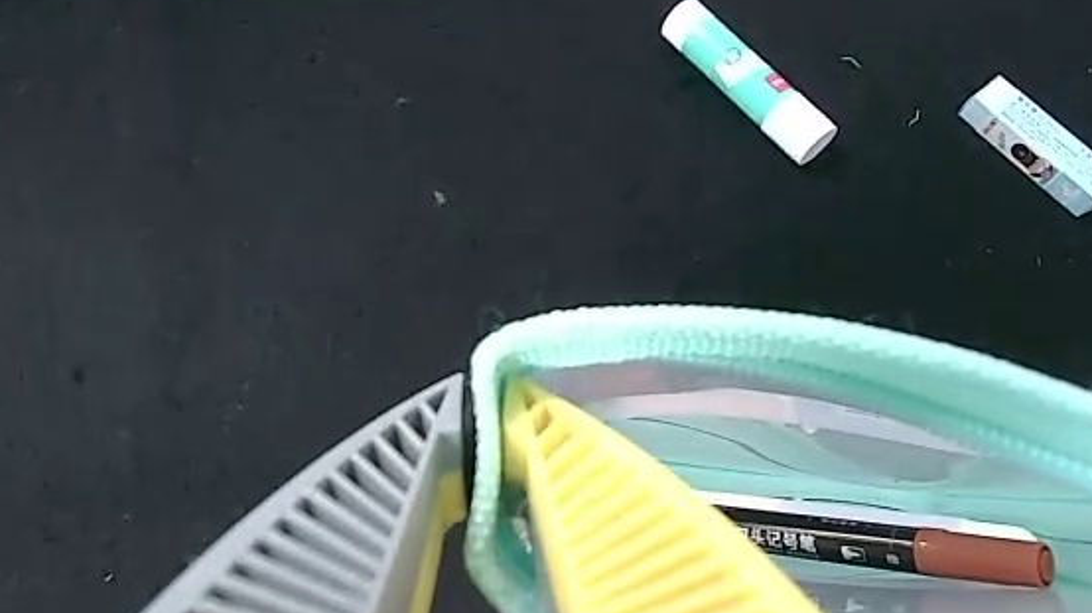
- Does a 4 cm opening suffice to grasp the white glue stick across its width? Write 1 for yes and 0 for no.
- 1
- Can you measure the white glue stick at (748, 79) to the blue eraser at (1037, 142)?
- around 9.4 cm
- Length of the white glue stick (longest side)?
- around 6.9 cm
- In this picture, how far from the camera is the blue eraser?
- around 29.0 cm
